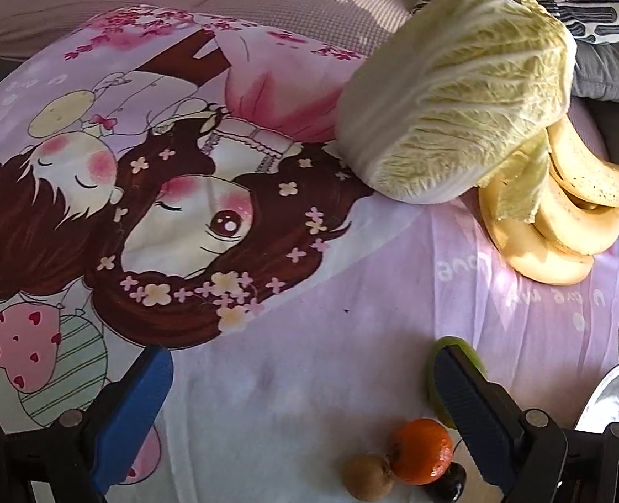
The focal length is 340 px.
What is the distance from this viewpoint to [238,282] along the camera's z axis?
0.20 m

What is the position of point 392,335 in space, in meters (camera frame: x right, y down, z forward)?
(0.050, 0.050, 0.194)

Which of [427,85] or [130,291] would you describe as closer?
[427,85]

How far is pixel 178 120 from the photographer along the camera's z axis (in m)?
0.24

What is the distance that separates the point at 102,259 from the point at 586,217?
35.4cm

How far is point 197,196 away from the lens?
0.21 metres

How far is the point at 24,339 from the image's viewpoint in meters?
0.15

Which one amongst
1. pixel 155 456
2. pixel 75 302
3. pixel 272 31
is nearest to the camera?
pixel 155 456

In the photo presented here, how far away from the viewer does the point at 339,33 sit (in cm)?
37.2

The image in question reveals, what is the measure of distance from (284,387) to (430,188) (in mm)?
147

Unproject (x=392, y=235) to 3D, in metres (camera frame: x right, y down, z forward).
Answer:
(0.057, -0.011, 0.228)

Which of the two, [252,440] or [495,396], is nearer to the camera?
[495,396]

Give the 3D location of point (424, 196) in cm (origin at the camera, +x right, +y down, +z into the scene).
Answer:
(7.7, -3.7, 21.4)

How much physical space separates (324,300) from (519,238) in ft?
0.51

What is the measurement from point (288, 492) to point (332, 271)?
0.433 ft

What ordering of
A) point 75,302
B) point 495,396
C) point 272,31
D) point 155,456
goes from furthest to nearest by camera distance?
point 272,31 → point 75,302 → point 155,456 → point 495,396

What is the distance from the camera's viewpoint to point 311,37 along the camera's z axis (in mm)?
363

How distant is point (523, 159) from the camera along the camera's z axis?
160 millimetres

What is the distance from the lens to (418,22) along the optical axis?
0.14 m

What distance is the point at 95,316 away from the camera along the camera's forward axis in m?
0.17

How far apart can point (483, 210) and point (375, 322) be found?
0.12 metres

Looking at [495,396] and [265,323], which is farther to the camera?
[265,323]

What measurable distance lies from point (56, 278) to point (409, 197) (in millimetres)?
242
